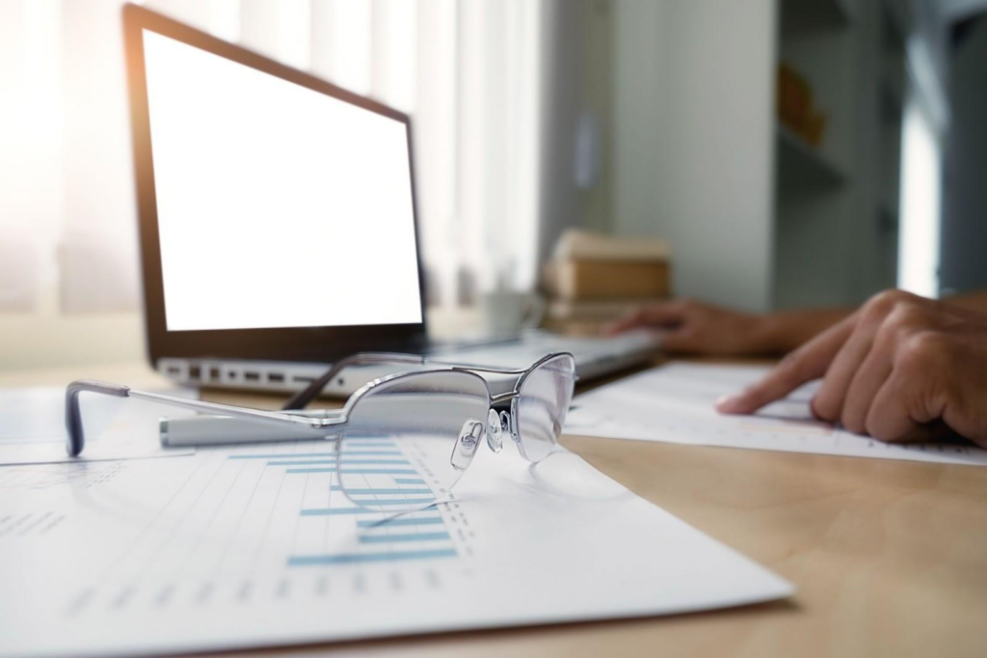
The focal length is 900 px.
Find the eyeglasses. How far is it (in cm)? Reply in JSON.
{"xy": [397, 424], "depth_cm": 24.5}
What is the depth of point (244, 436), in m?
0.288
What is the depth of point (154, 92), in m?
0.338
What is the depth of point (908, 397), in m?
0.292
